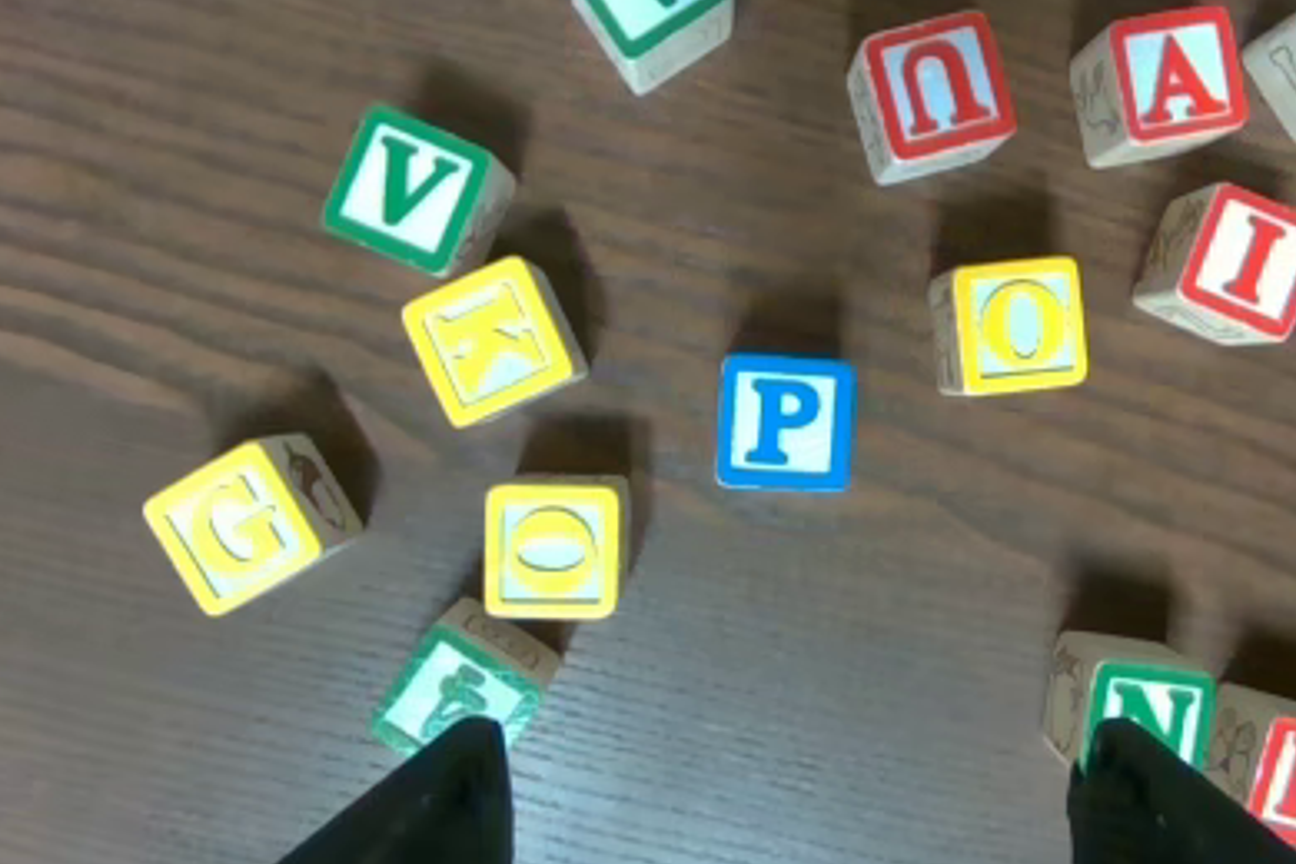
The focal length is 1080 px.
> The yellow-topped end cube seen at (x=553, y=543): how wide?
3.1 cm
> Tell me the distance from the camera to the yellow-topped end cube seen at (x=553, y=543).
24.3 cm
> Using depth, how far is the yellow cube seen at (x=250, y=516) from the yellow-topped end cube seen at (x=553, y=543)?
6.7 cm
